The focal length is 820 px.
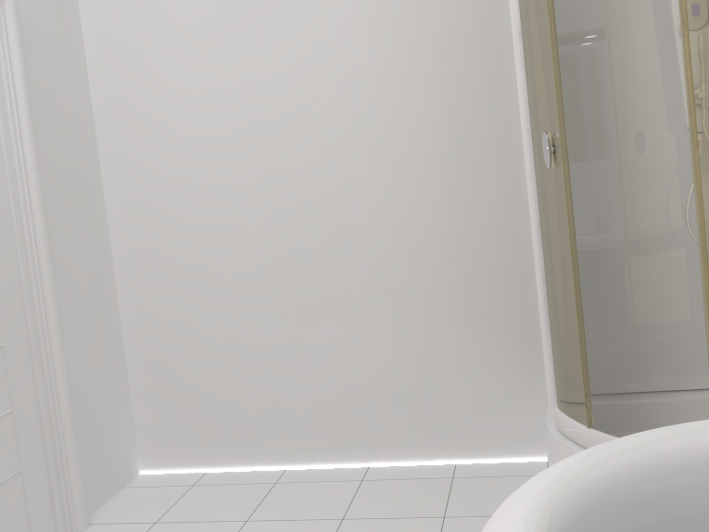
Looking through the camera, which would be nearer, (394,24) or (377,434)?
(394,24)

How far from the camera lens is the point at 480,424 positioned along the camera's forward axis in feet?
10.1

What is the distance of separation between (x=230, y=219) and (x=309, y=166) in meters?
0.38

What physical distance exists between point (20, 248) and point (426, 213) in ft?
4.62

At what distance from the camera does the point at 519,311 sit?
9.84 ft

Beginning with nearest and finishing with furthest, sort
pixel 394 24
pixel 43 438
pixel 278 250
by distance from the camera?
pixel 43 438
pixel 394 24
pixel 278 250

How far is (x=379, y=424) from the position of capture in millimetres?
3160

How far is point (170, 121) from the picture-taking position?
3.18 meters

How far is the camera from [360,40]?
9.81ft

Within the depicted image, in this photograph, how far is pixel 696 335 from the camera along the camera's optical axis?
2864 mm

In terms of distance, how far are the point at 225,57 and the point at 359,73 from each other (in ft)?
1.72

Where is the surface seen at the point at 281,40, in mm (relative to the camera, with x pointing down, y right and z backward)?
(-846, -274, -3049)

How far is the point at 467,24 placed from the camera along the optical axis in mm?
2908

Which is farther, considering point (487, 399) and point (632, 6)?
point (487, 399)

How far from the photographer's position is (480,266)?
9.87ft

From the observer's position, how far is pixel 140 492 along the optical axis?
10.4ft

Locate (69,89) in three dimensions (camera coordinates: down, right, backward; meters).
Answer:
(-0.67, -1.08, -3.07)

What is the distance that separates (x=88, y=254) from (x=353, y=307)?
1030 millimetres

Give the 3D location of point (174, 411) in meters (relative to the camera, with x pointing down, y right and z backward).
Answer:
(0.58, -0.73, -3.33)

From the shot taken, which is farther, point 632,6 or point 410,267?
point 410,267

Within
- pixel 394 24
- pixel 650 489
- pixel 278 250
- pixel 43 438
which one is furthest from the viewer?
pixel 278 250

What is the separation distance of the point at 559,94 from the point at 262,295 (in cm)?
142

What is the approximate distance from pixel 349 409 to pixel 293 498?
1.34 feet
